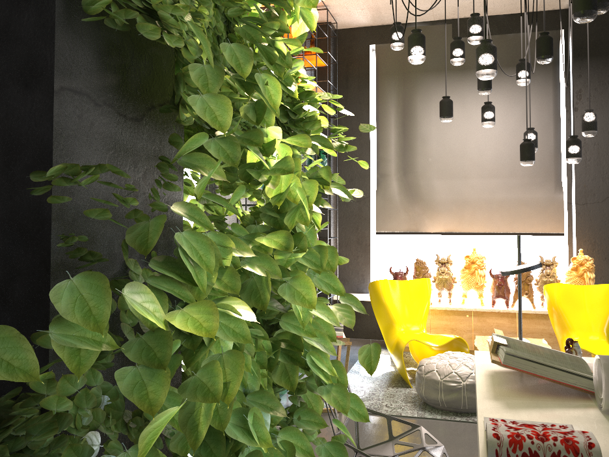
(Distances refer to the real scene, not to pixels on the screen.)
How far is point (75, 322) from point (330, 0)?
247 inches

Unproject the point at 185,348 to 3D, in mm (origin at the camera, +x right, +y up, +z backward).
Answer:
(-176, -176, -863)

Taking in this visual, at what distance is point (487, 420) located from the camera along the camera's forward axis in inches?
77.0

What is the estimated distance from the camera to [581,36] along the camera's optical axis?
630 cm

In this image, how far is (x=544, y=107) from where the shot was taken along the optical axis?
6625 millimetres

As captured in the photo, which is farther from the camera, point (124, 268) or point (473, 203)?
point (473, 203)

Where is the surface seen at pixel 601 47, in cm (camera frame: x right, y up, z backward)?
(330, 201, -624)

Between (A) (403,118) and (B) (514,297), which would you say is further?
(A) (403,118)

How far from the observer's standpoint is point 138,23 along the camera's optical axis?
0.96 meters

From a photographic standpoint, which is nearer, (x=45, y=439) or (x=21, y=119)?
(x=45, y=439)

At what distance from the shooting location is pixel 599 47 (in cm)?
625

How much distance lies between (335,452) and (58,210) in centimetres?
70

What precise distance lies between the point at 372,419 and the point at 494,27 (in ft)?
15.9

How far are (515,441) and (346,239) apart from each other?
18.9ft

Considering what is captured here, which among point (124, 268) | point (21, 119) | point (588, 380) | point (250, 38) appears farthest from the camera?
point (588, 380)

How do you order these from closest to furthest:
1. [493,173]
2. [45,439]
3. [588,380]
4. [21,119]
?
[45,439] → [21,119] → [588,380] → [493,173]

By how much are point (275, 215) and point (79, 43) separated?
0.51m

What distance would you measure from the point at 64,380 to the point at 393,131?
6608 millimetres

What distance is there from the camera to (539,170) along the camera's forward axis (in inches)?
262

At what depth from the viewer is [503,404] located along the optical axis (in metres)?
2.14

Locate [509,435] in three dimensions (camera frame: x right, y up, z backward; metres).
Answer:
(0.55, -0.55, -1.58)

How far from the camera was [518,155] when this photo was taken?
671 cm

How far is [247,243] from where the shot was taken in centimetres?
103
